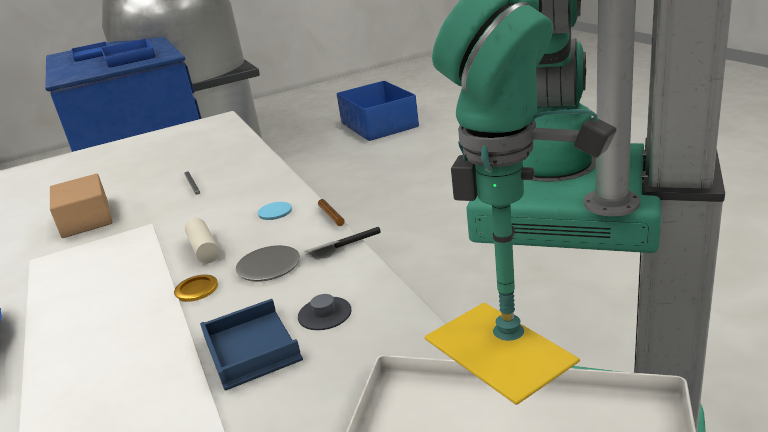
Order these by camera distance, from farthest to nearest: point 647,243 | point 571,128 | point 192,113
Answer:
point 192,113 > point 571,128 > point 647,243

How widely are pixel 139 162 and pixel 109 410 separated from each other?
123.8 centimetres

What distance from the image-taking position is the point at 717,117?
3.410 feet

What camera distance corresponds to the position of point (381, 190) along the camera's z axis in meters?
3.589

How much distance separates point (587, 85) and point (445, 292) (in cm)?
268.5

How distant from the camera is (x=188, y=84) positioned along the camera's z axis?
3.167m

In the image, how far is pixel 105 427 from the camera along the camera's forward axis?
105.2cm

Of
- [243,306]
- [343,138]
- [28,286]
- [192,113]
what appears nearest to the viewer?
[243,306]

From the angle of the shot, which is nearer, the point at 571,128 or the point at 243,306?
the point at 571,128

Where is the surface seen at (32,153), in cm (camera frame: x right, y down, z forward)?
(-265.0, -47.1, 498.0)

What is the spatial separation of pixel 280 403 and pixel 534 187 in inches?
22.80

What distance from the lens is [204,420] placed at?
103.6 cm

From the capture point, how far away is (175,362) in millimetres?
1179

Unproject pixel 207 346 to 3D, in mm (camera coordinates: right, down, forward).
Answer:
(-325, 240, 1215)

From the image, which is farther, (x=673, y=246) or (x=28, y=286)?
(x=28, y=286)

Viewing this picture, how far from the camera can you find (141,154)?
2236 millimetres

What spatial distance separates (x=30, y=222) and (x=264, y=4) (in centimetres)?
386.0

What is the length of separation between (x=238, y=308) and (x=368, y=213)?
206.8 cm

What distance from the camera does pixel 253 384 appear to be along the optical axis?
43.43 inches

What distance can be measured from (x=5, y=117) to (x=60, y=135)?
14.90 inches

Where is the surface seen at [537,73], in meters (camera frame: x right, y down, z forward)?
(0.268, -0.249, 1.152)

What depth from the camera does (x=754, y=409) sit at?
1.909 metres

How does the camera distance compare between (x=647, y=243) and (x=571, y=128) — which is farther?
(x=571, y=128)
